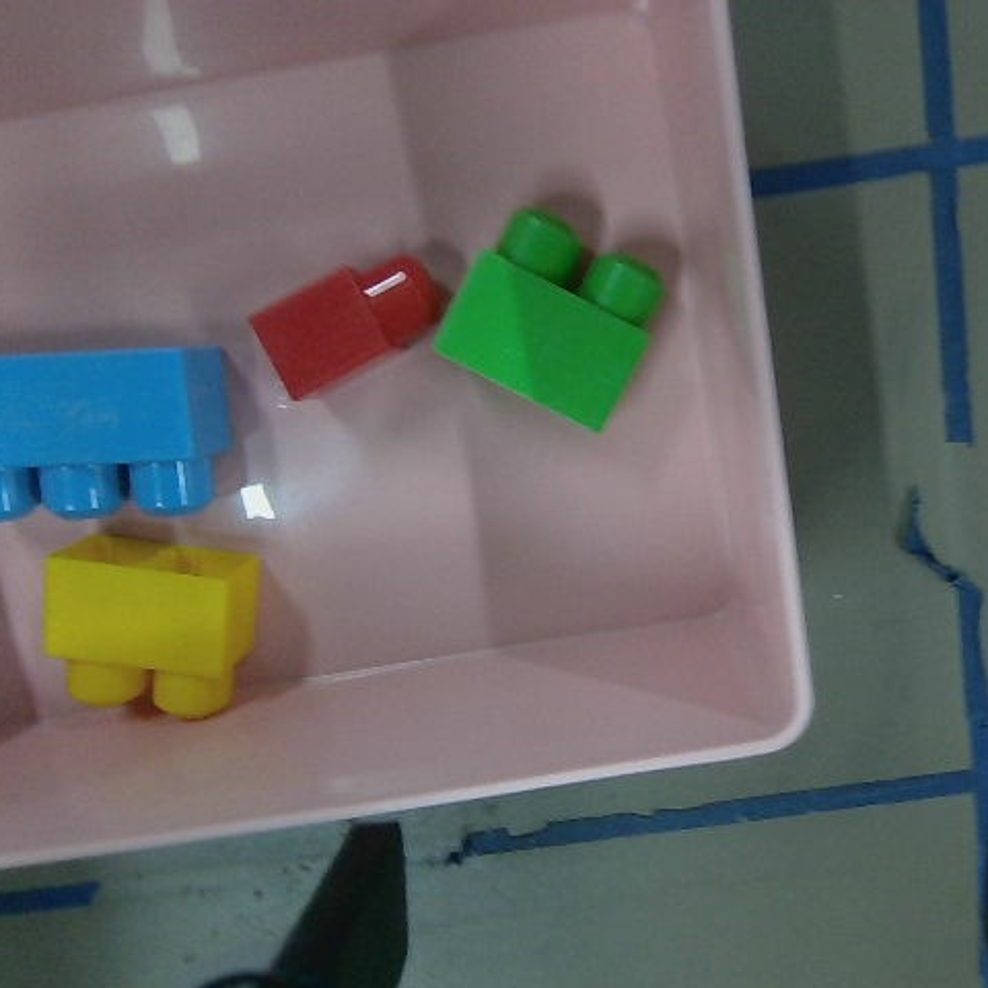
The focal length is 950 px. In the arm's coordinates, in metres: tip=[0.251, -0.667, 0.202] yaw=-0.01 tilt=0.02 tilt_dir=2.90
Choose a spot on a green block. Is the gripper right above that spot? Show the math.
Green block: at (567, 348)
Going straight down, the gripper lands at: (662, 600)
Offset right in the image ≈ -0.031 m
Offset up in the image ≈ 0.093 m
Image right, in the arm's axes = (cos(yaw), sin(yaw)) = (cos(-0.01), sin(-0.01)) = (1.000, -0.010)
Image up, in the arm's axes = (-sin(yaw), cos(yaw)) = (0.010, 1.000)
Move = offset right · image right + offset up · image up = -0.031 · (1.000, -0.010) + 0.093 · (0.010, 1.000) = (-0.030, 0.093) m
Target = tip + move = (0.251, -0.667) + (-0.030, 0.093) = (0.221, -0.574) m
Length of the move = √((-0.030)² + 0.093²) = 0.098 m
Lined up (within 0.02 m)? 0.098 ≥ 0.02, so no
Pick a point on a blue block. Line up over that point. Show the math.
Blue block: at (64, 431)
Going straight down, the gripper lands at: (662, 600)
Offset right in the image ≈ -0.198 m
Offset up in the image ≈ 0.068 m
Image right, in the arm's axes = (cos(yaw), sin(yaw)) = (cos(-0.01), sin(-0.01)) = (1.000, -0.010)
Image up, in the arm's axes = (-sin(yaw), cos(yaw)) = (0.010, 1.000)
Move = offset right · image right + offset up · image up = -0.198 · (1.000, -0.010) + 0.068 · (0.010, 1.000) = (-0.197, 0.070) m
Target = tip + move = (0.251, -0.667) + (-0.197, 0.070) = (0.054, -0.597) m
Length of the move = √((-0.197)² + 0.070²) = 0.209 m
Lined up already (within 0.02 m)? 0.209 ≥ 0.02, so no
